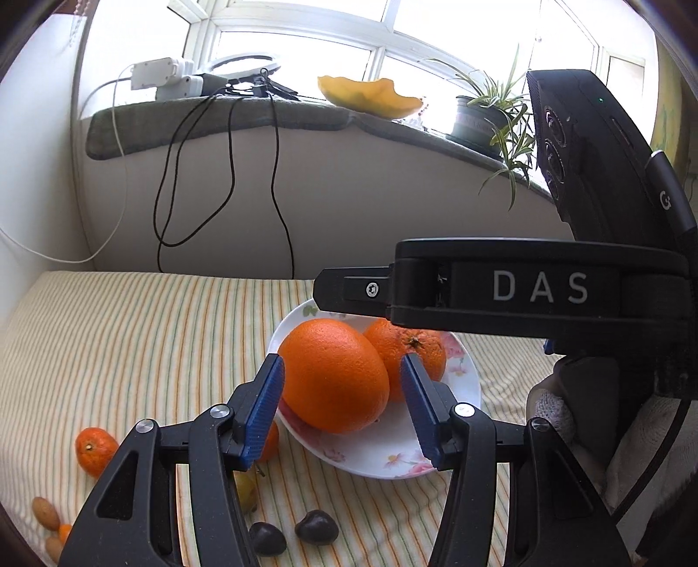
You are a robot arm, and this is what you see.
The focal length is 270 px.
(1) Give an estimate of the distance between the floral plate located at (x=463, y=395) and pixel (x=127, y=362).
A) 247.4 centimeters
B) 59.8 centimeters
C) 121.6 centimeters
D) 29.4 centimeters
Solution: D) 29.4 centimeters
(2) Give an estimate of the distance between pixel (x=293, y=474) and pixel (x=311, y=345).
A) 9.7 centimeters
B) 4.3 centimeters
C) 14.6 centimeters
D) 6.4 centimeters
Solution: A) 9.7 centimeters
(3) Give an estimate of the distance between pixel (x=292, y=284) and pixel (x=181, y=196).
A) 59.0 centimeters
B) 22.0 centimeters
C) 13.5 centimeters
D) 36.1 centimeters
Solution: B) 22.0 centimeters
(4) Give an estimate of the distance between pixel (x=269, y=242) and pixel (x=332, y=336).
A) 10.1 centimeters
B) 31.7 centimeters
C) 5.7 centimeters
D) 17.9 centimeters
Solution: B) 31.7 centimeters
(5) How far off is the floral plate located at (x=463, y=395) from whoever took this picture?
A) 39.1 centimeters
B) 148.9 centimeters
C) 20.1 centimeters
D) 76.3 centimeters
Solution: C) 20.1 centimeters
(6) pixel (x=181, y=196) further than 52 centimeters from cam
A) Yes
B) No
Solution: B) No
(7) From this vantage point, how far off is pixel (x=311, y=345)?
A) 21.4 centimeters
B) 14.7 centimeters
Solution: B) 14.7 centimeters
(8) Estimate how far from the lens pixel (x=292, y=284) is.
A) 64.8 centimeters
B) 30.0 centimeters
C) 20.5 centimeters
D) 44.1 centimeters
Solution: B) 30.0 centimeters
